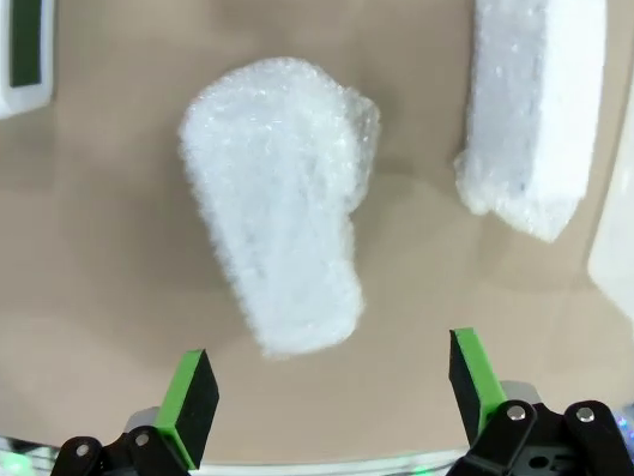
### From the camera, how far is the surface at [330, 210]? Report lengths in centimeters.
Close to 20.3cm.

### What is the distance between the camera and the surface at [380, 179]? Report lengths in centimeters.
28.7cm from the camera.

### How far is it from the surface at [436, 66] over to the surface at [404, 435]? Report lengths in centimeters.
33.3cm

